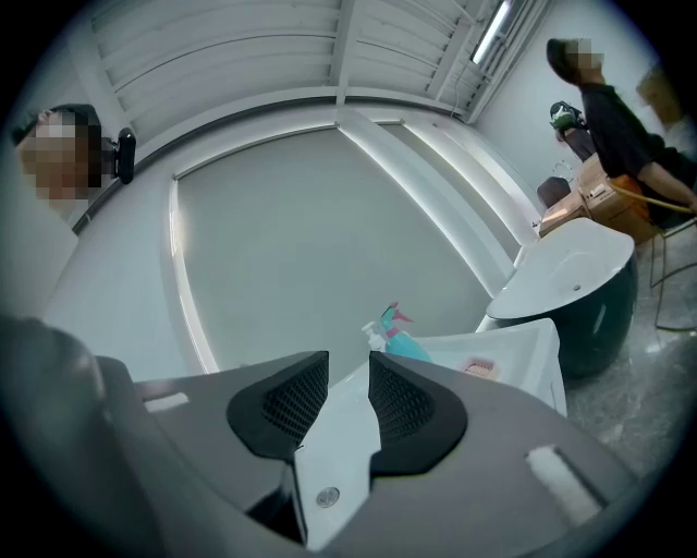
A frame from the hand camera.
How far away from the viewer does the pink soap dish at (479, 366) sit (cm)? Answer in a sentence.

The estimated depth of the pink soap dish at (479, 366) from the camera is 24.1 centimetres.

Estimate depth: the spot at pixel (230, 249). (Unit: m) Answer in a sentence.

The spot at pixel (230, 249) lies at roughly 0.726 metres from the camera.

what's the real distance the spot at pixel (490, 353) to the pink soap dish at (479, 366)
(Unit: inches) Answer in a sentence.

The 3D distance between the spot at pixel (490, 353) and the pink soap dish at (479, 366) comes to 1.3 inches.

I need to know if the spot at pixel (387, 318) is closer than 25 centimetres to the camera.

No.

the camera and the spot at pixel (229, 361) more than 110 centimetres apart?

No.

